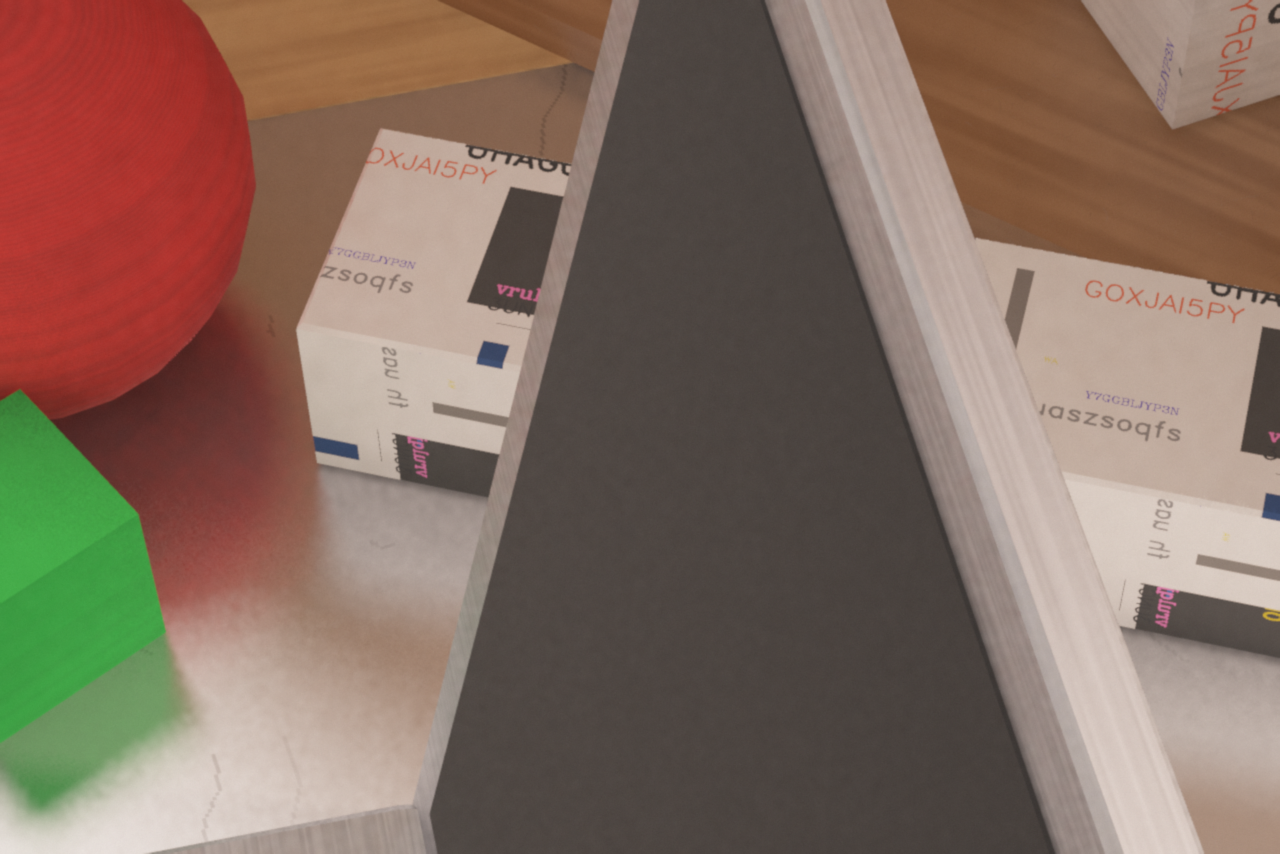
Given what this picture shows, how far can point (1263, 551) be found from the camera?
0.48 metres

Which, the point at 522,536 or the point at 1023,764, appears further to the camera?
the point at 522,536

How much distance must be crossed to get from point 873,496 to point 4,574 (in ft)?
0.77

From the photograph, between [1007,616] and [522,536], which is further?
[522,536]

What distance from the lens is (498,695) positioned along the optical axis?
42.0cm

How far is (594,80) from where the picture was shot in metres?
0.36

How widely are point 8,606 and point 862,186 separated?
0.23 metres

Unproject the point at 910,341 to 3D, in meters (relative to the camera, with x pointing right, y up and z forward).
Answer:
(0.023, 0.007, 0.270)

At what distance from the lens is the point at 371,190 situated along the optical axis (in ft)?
1.71

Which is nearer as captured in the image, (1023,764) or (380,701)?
(1023,764)

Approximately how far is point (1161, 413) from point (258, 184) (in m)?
0.18

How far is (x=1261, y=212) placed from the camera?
55.1cm

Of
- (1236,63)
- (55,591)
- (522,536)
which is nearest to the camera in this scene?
(522,536)

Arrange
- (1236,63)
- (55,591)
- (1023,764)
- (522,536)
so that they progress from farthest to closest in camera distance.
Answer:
(1236,63)
(55,591)
(522,536)
(1023,764)

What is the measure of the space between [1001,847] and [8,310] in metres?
0.27

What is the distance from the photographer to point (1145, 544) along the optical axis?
49.0 centimetres

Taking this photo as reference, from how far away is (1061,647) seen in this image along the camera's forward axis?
246mm

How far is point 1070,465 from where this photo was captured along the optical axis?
48.3 cm

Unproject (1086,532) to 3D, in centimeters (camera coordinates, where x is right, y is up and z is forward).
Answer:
(7.1, -1.7, 49.2)

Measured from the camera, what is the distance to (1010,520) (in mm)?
254

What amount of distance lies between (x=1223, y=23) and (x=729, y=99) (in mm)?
253

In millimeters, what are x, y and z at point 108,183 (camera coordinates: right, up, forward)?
(-83, 38, 487)

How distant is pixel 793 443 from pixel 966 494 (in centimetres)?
4.2
